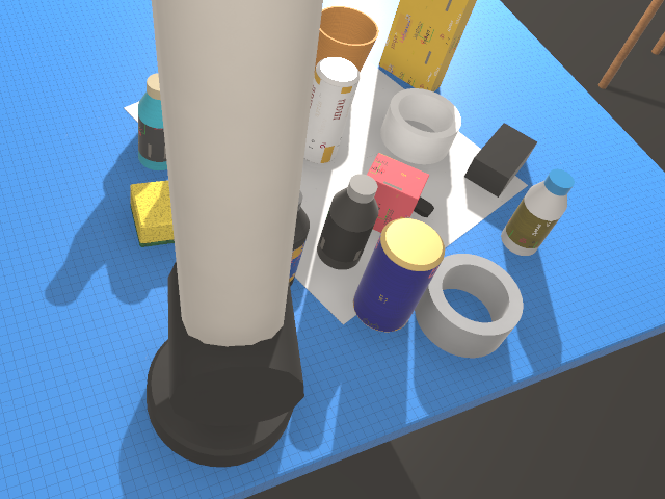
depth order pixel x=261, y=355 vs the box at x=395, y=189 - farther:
the box at x=395, y=189
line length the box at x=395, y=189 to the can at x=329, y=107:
12.8 cm
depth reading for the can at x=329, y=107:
83.5 cm
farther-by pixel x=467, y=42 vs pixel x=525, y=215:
31.1 cm
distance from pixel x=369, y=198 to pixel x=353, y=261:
9.9 cm
